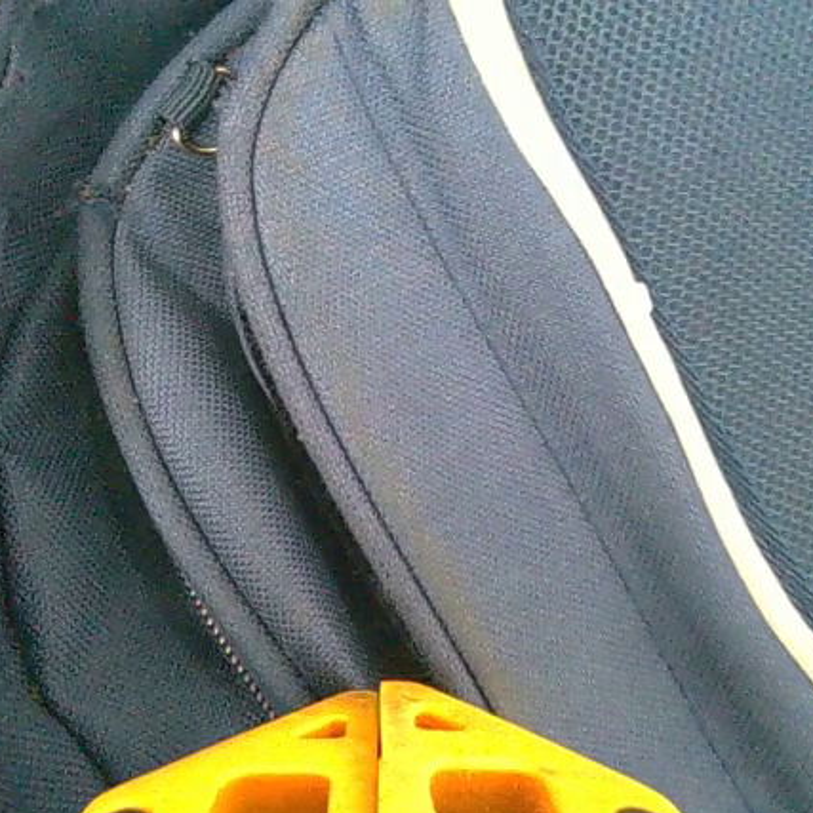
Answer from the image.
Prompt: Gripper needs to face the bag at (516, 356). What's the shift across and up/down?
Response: 19mm to the right; 37mm up.

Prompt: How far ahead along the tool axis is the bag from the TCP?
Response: 33mm.

